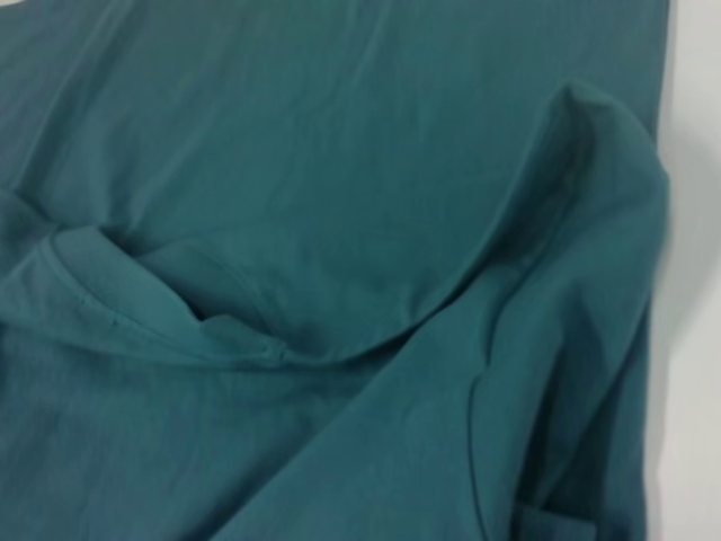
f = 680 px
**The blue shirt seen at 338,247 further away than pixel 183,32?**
no

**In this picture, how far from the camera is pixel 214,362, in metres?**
0.301 m

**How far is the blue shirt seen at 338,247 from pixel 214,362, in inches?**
3.0 in

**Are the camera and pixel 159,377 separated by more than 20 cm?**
yes

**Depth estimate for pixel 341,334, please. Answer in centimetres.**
28.8 cm

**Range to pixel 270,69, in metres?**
0.397 m

